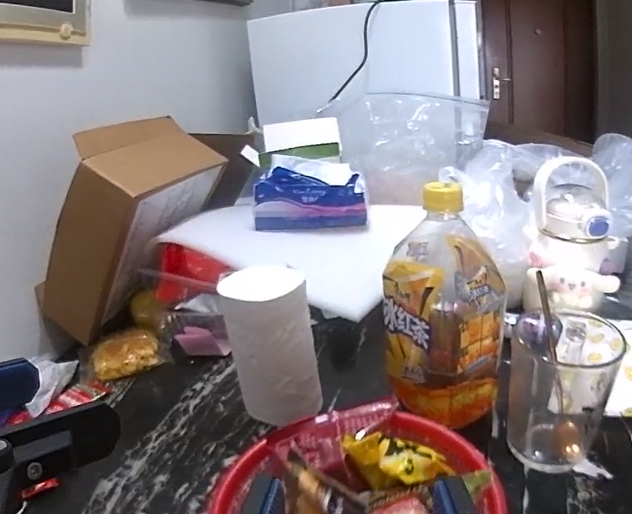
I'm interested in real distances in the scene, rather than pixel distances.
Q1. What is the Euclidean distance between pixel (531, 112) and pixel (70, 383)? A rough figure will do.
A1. About 377 cm.

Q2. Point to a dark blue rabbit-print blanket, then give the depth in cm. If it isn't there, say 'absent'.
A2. absent

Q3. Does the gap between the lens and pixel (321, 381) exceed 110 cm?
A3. No.

